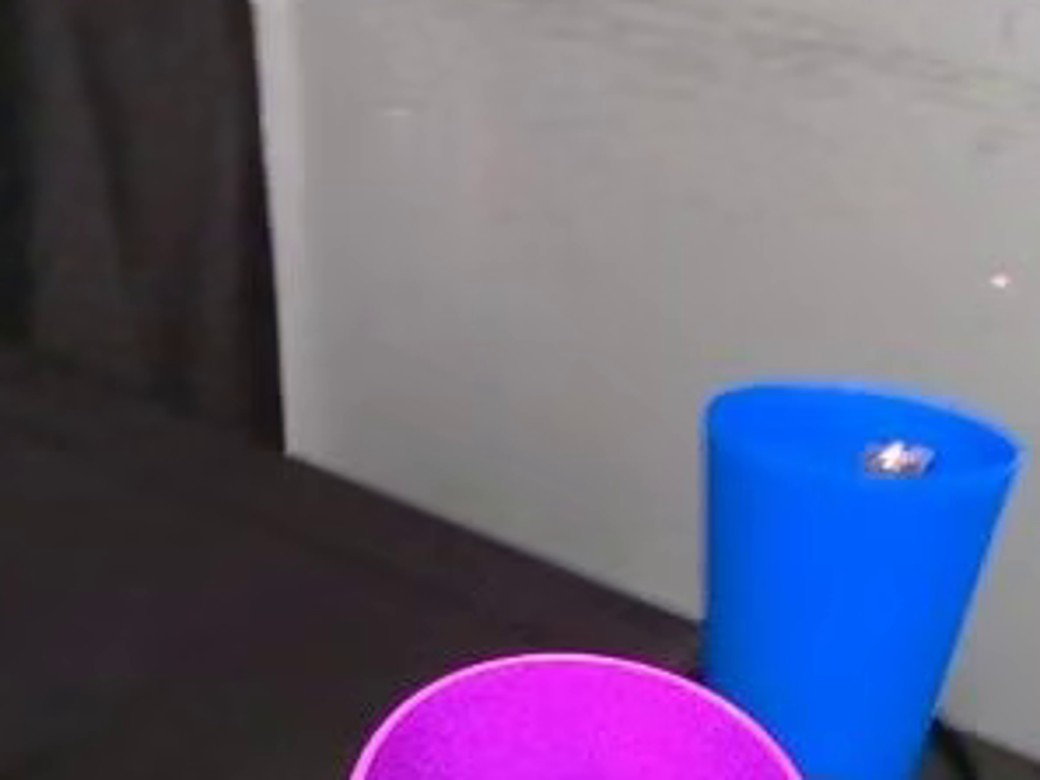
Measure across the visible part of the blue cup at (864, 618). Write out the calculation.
Actual size ~ 5.0 cm
Endpoints: (706, 575), (956, 644)
Apparent size = sqrt((956 - 706)**2 + (644 - 575)**2) = 259 px
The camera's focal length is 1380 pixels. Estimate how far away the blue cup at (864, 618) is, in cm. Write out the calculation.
Depth = focal length * actual size / apparent size = 1380 * 5.0 / 259 = 26.6 cm
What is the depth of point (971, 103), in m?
0.680
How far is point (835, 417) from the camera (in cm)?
30.1
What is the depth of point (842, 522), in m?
0.255
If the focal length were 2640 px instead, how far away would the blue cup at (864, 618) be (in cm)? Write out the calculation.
Depth = focal length * actual size / apparent size = 2640 * 5.0 / 259 = 51.0 cm
